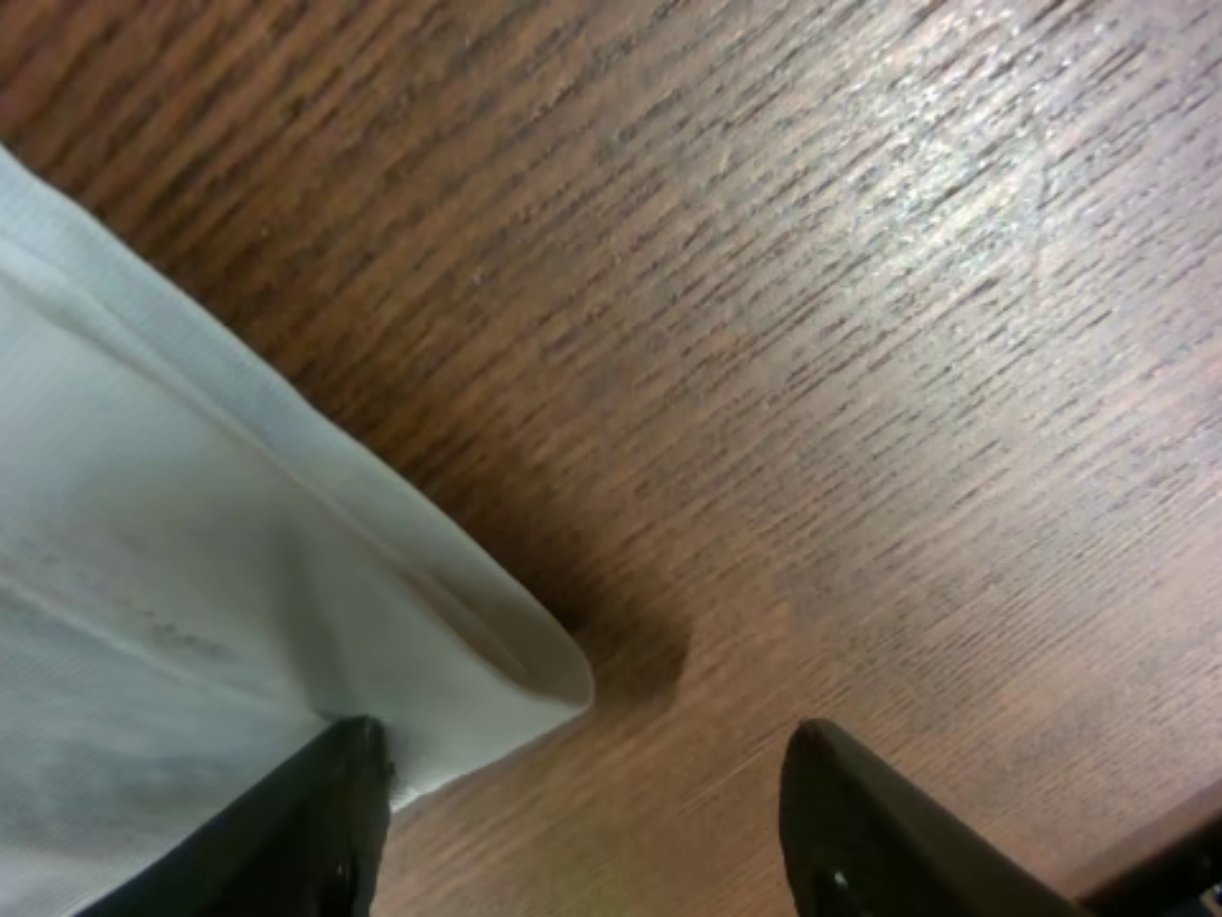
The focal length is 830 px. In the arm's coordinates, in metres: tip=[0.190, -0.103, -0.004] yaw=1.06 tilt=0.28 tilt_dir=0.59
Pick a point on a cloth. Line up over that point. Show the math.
Cloth: pixel (512, 668)
Going straight down, the gripper lands at: (566, 716)
Gap right in the picture ≈ -0.006 m
Gap up in the picture ≈ 0.009 m
Picture right, in the arm's axes = (cos(yaw), sin(yaw)) = (cos(1.06), sin(1.06)) = (0.489, 0.872)
Picture up, in the arm's axes = (-sin(yaw), cos(yaw)) = (-0.872, 0.489)
Move = gap right × picture right + gap up × picture up = -0.006 × (0.489, 0.872) + 0.009 × (-0.872, 0.489) = (-0.011, -0.001) m
Goal = tip + move = (0.190, -0.103) + (-0.011, -0.001) = (0.179, -0.104) m
Length of the move = √((-0.011)² + (-0.001)²) = 0.011 m
Lined up before moving (within 0.02 m)? 0.011 < 0.02, so yes
